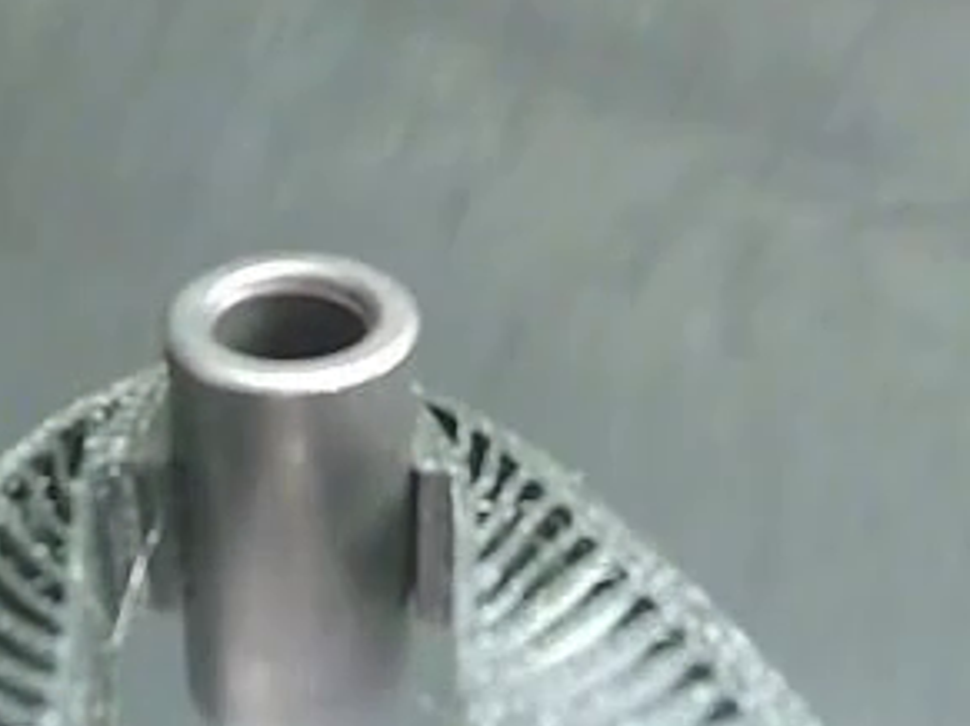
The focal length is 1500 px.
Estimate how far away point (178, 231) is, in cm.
21.2
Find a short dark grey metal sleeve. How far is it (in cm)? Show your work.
Pixel: (291, 527)
Edge pixels: (171, 504), (418, 504)
Span in pixels = 418 - 171 = 247 px
Real span ≈ 2.0 cm
Depth = focal length × real span / span in pixels = 1500 × 2.0 / 247 = 12.1 cm
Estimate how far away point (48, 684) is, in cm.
9.4
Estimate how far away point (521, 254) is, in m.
0.227
